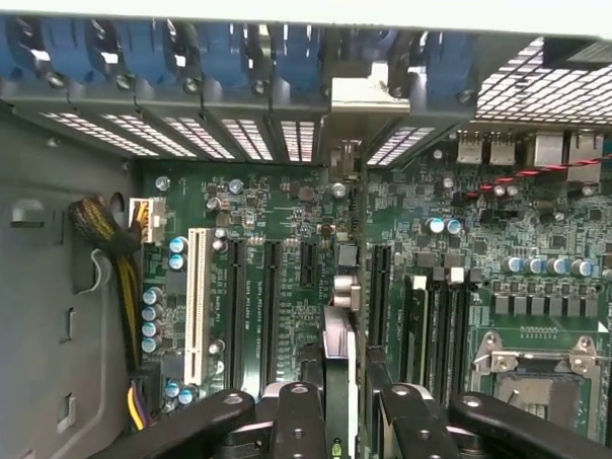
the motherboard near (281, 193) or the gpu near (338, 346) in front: gpu
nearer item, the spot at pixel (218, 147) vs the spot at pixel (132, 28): spot at pixel (132, 28)
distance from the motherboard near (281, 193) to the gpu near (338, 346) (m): 0.115
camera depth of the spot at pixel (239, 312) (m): 0.226
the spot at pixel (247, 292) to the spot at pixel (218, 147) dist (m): 0.086
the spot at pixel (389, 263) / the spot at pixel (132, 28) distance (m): 0.164
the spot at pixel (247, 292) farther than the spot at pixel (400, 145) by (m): 0.063
